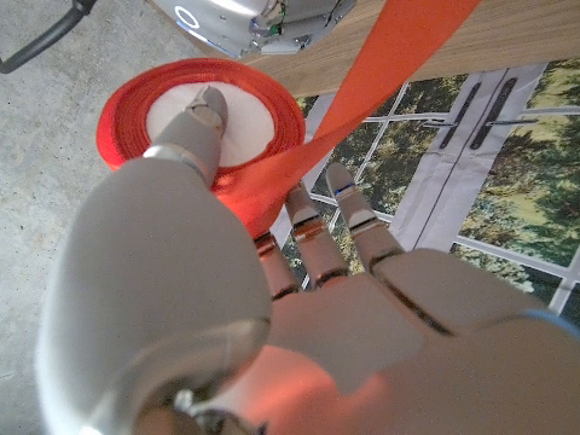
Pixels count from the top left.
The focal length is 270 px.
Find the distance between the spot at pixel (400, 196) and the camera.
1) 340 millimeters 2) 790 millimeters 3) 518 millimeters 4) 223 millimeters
3

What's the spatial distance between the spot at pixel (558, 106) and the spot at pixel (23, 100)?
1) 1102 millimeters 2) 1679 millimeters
1

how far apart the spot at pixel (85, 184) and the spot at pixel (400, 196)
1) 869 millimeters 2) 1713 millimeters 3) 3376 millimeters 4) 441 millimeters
1

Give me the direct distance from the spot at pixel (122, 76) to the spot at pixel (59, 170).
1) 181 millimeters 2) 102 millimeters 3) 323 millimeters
3

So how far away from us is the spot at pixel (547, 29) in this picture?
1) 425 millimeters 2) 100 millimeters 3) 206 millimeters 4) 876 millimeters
1

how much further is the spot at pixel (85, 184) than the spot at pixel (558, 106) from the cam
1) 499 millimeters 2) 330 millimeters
2

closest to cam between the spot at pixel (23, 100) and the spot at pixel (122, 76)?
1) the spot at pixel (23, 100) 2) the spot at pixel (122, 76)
1

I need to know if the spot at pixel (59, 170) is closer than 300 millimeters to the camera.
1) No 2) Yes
1

